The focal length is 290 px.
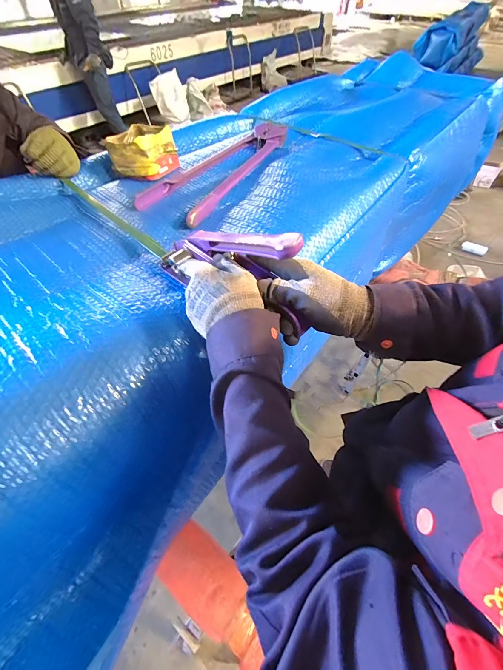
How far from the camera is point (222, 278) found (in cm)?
31.9

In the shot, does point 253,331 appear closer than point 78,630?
Yes

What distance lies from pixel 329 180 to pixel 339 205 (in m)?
0.10

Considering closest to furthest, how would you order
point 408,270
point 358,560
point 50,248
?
point 358,560 < point 50,248 < point 408,270

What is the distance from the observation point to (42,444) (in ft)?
0.97

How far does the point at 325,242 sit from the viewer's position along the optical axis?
0.54m

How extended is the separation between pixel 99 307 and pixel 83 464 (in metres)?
0.20

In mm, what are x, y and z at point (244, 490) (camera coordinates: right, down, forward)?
(-6, 135, 255)

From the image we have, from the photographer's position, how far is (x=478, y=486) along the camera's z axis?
190 millimetres

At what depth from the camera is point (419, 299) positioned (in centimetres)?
31.2

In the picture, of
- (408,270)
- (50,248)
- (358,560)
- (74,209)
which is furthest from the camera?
(408,270)

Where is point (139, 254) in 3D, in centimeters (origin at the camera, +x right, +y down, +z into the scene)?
(-19.6, -14.1, 51.5)

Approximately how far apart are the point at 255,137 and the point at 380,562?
910 millimetres

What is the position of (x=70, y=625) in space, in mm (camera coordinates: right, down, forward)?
(-234, 375, 378)

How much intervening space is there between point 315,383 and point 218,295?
4.087ft

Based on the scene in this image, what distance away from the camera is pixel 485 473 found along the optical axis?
0.19 metres

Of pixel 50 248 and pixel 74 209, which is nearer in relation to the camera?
pixel 50 248

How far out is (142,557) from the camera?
0.46 m

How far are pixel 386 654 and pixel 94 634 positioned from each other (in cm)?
40.8

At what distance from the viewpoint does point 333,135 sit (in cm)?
84.3

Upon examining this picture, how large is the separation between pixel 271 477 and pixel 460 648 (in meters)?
0.14

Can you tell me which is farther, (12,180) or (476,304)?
(12,180)

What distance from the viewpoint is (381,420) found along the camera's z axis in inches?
19.00
